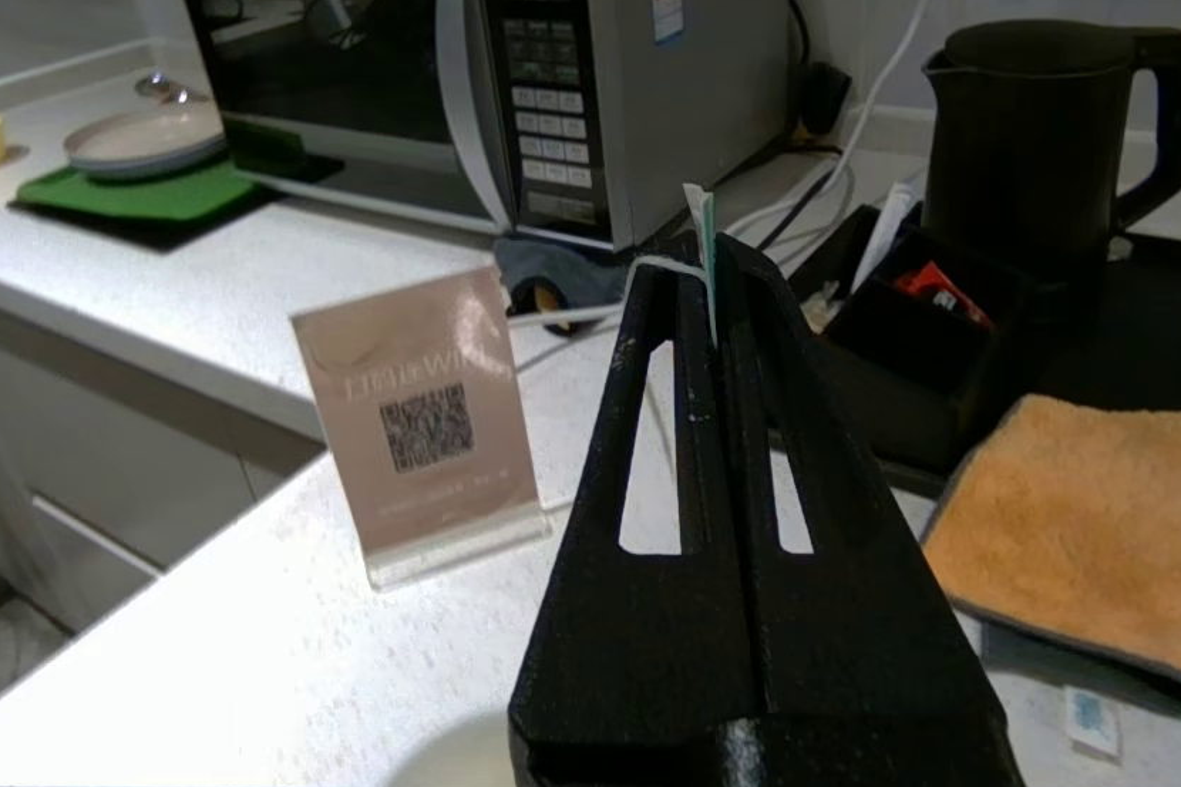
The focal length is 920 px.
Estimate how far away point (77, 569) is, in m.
1.247
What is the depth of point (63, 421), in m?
1.005
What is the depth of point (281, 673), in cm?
44.0
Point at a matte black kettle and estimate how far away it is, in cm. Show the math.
Pixel: (1032, 77)
Edge pixels: (1060, 22), (1060, 282)
Apparent size = 282 - 22 = 260 px
True size ≈ 17.4 cm
Depth = focal length · true size / apparent size = 920 · 17.4 / 260 = 61.6 cm
